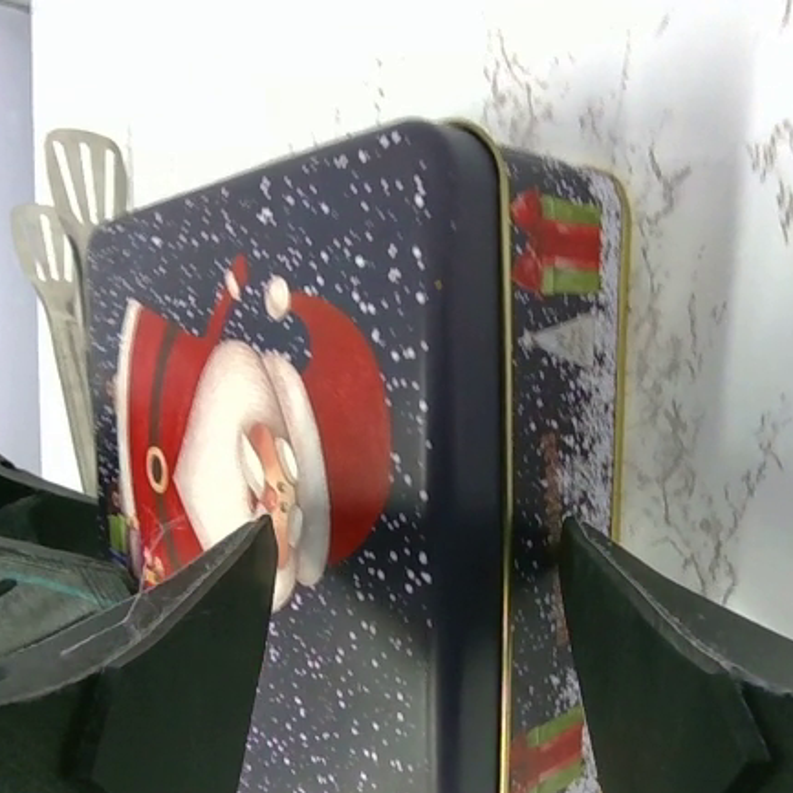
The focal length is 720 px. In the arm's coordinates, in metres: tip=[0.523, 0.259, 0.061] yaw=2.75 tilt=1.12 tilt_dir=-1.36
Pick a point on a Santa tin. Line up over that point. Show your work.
Santa tin: at (356, 339)
Where the gripper would land: (414, 541)
Error right in the picture ≈ 0.003 m
Error up in the picture ≈ 0.040 m
Picture right, in the arm's axes = (cos(yaw), sin(yaw)) = (cos(2.75), sin(2.75)) = (-0.924, 0.382)
Picture up, in the arm's axes = (-sin(yaw), cos(yaw)) = (-0.382, -0.924)
Move = error right · picture right + error up · picture up = 0.003 · (-0.924, 0.382) + 0.040 · (-0.382, -0.924) = (-0.018, -0.036) m
Target = tip + move = (0.523, 0.259) + (-0.018, -0.036) = (0.505, 0.223) m
Length of the move = √((-0.018)² + (-0.036)²) = 0.040 m
Lined up already (within 0.02 m)? 0.040 ≥ 0.02, so no
